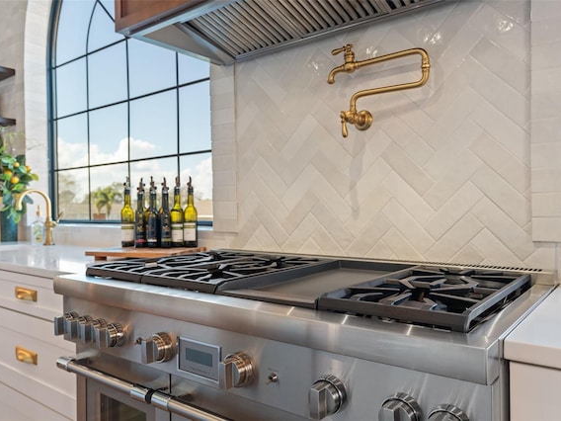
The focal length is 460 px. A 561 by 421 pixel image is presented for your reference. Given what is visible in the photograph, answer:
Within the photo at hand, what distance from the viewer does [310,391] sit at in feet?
2.46

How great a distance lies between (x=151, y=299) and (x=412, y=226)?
2.61ft

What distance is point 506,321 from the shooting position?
75 centimetres

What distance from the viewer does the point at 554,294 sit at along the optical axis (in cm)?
101

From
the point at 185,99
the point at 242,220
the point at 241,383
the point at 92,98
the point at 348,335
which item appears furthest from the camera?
the point at 92,98

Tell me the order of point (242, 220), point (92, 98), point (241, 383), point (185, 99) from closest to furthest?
point (241, 383), point (242, 220), point (185, 99), point (92, 98)

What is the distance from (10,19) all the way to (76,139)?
1044 millimetres

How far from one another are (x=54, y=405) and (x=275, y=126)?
127cm

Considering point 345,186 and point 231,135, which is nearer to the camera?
point 345,186

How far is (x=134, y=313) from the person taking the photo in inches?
44.8

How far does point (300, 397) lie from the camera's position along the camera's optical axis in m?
0.82

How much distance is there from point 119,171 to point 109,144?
0.64ft

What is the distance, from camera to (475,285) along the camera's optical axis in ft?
3.08

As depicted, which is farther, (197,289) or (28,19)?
(28,19)

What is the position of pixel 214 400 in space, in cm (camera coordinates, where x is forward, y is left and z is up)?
(99, 14, -41)

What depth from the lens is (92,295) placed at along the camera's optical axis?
124 cm

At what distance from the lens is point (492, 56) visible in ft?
4.14

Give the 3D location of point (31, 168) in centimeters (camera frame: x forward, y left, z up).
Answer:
(305, 166, 28)

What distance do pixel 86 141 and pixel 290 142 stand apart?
5.85 ft

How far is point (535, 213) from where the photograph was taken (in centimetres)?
118

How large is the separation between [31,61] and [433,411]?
3.34 metres

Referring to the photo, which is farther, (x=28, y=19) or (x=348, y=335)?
(x=28, y=19)

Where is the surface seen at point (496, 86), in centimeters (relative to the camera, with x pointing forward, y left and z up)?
(126, -59, 34)
